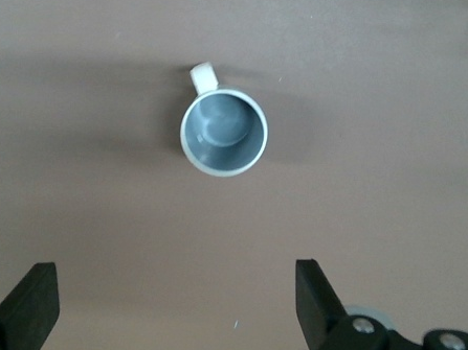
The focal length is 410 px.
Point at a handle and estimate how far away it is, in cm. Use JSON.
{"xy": [203, 75], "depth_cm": 44.4}
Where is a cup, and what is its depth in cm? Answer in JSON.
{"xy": [224, 123], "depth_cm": 46.6}
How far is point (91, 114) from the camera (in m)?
0.48
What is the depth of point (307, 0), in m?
0.45
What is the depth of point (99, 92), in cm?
47.6
